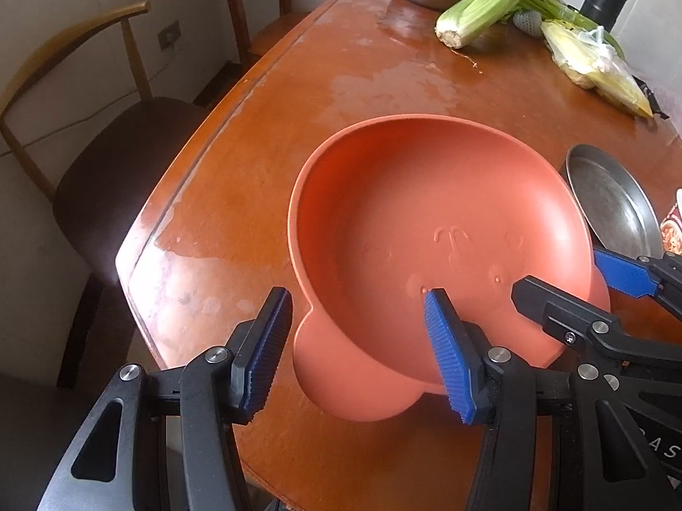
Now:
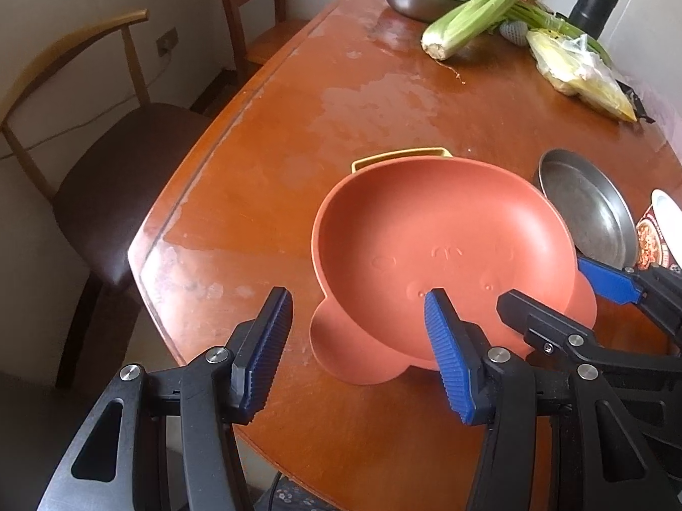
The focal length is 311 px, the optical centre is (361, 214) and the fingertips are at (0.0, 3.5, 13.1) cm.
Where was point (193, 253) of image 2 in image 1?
[187, 261]
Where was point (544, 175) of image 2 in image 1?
[572, 172]
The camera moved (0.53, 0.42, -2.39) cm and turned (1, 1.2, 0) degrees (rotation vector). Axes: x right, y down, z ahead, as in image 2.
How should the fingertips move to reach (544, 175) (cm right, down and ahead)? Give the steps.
Same point in image 1: (572, 172)
Lens distortion: too large to triangulate
Estimated depth: about 25.6 cm
Right of the camera: about 17.4 cm
Down from the camera: about -3.7 cm
Offset = (right, down, depth) - fingertips = (17.4, -3.7, 25.6) - (0.0, 3.5, 13.1) = (17.4, -7.2, 12.5) cm
Between the fingers? no
